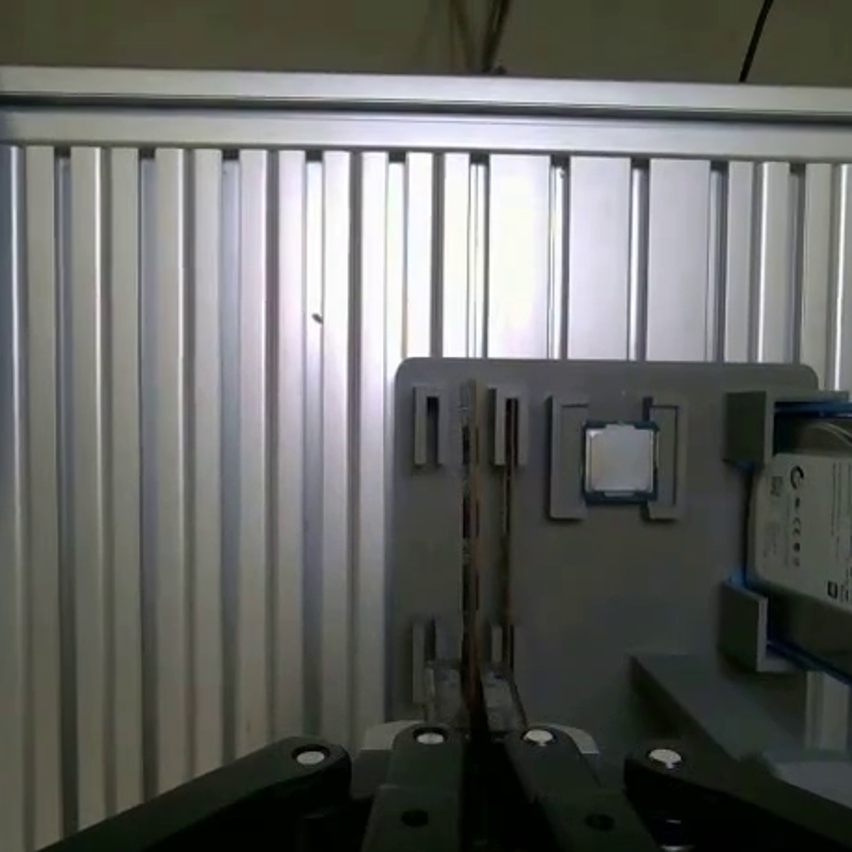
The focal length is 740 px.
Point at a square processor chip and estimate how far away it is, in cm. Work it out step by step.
Position in the image: (620, 460)
Opposite edges: (618, 498), (621, 424)
Apparent span = √((621 − 618)² + (498 − 424)²) = 74 px
Real span ≈ 3.5 cm
Distance from the camera = focal length × real span ÷ apparent span = 740 × 3.5 ÷ 74 = 35.0 cm
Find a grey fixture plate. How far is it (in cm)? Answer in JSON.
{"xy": [564, 616], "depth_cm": 35.6}
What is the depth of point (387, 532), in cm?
35.6
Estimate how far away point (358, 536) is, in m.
0.356
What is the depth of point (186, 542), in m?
0.354
